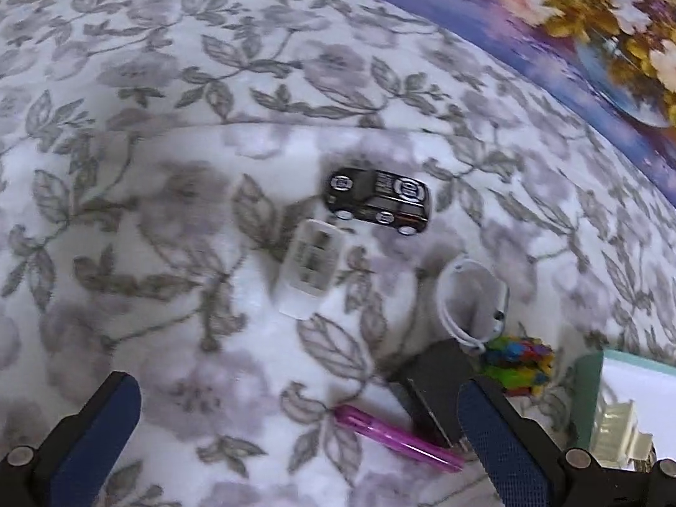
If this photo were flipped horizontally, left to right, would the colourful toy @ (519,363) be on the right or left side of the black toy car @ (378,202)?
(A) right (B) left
B
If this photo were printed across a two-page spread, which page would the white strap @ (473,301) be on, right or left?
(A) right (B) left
A
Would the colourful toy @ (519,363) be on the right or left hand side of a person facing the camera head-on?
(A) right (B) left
B
